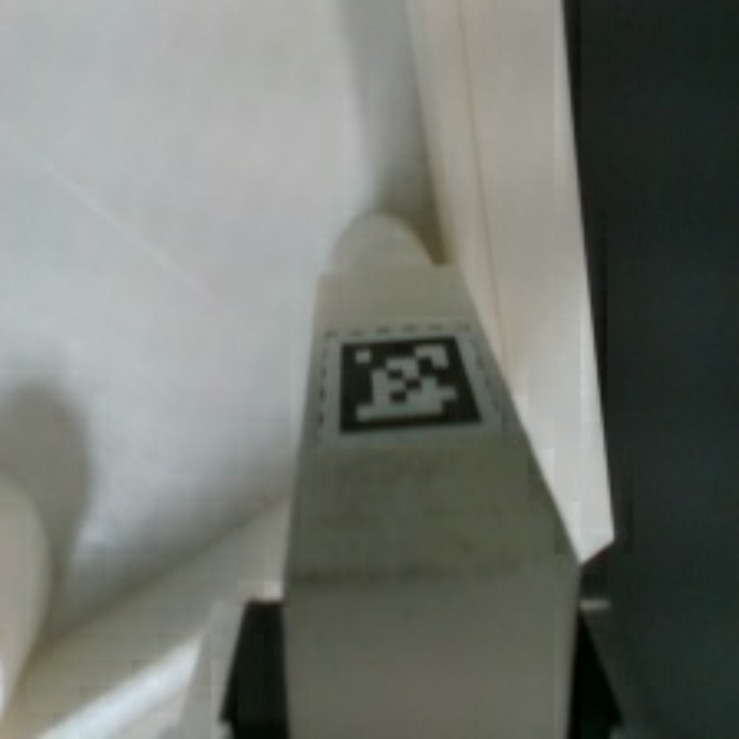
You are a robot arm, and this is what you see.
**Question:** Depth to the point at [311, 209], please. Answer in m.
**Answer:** 0.134 meters

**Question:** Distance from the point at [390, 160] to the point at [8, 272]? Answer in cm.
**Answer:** 9.7 centimeters

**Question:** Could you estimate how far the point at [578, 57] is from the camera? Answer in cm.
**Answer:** 13.6 centimeters

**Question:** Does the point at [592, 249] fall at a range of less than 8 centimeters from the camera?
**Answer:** nope

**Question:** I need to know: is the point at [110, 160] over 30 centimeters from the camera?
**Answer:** nope

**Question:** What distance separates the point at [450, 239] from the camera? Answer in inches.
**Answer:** 4.8 inches

